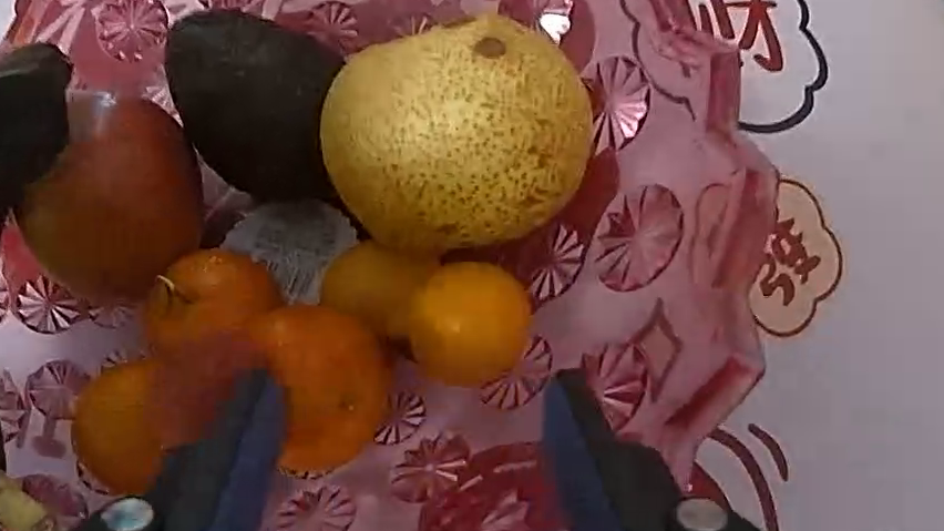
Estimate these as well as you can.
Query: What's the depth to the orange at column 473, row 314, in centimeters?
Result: approx. 16.2 cm
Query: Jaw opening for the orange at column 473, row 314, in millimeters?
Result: approx. 30 mm
